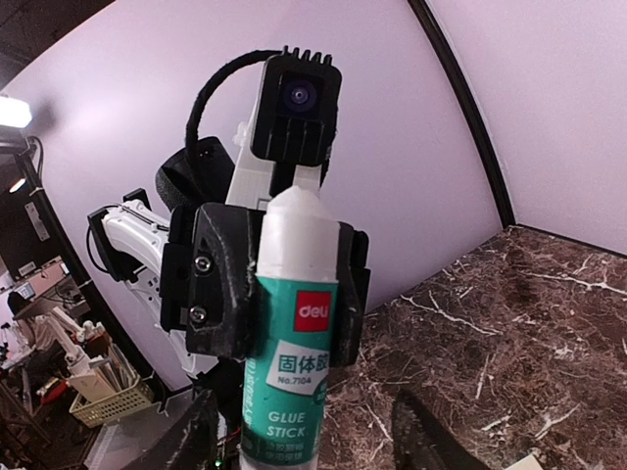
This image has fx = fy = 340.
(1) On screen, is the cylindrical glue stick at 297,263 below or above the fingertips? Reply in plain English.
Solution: In the image, the cylindrical glue stick at 297,263 is above the fingertips.
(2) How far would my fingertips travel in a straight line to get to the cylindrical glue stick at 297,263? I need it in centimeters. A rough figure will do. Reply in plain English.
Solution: The gap between the jaw tips and the cylindrical glue stick at 297,263 is about 5 centimeters.
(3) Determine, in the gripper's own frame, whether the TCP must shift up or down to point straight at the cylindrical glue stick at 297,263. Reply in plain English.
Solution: To aim directly at the cylindrical glue stick at 297,263, the end effector must shift, in its own frame, up.
